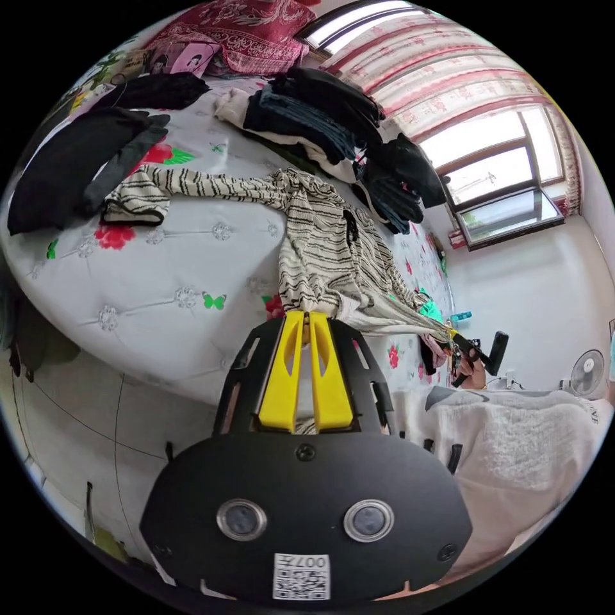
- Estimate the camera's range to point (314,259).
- About 42.3 cm from the camera.
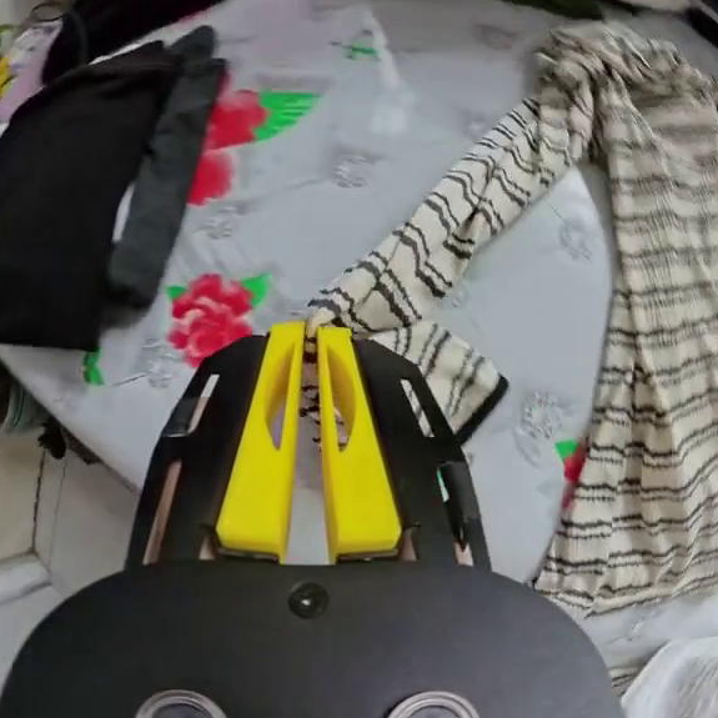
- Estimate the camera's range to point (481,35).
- About 27.0 cm from the camera.
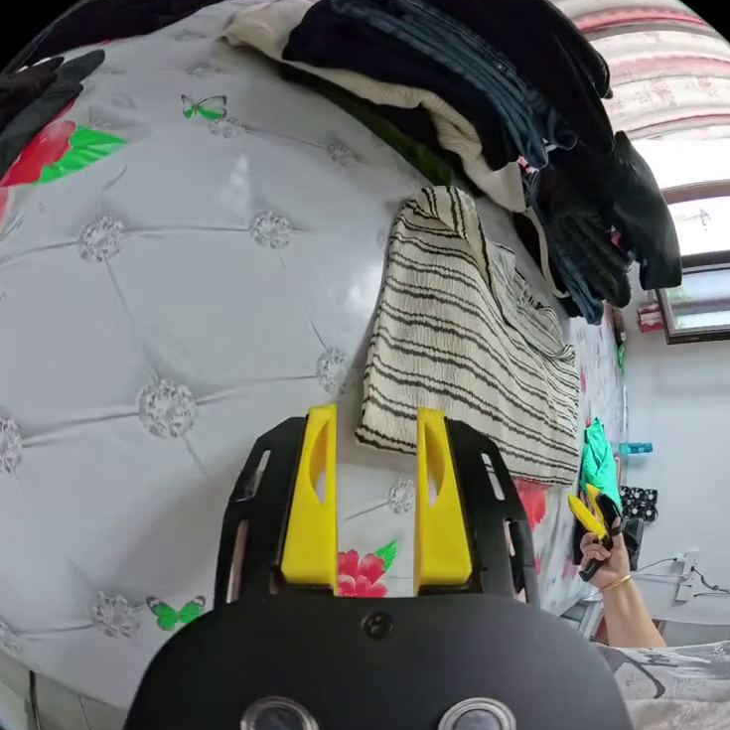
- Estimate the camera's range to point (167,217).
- About 15.8 cm from the camera.
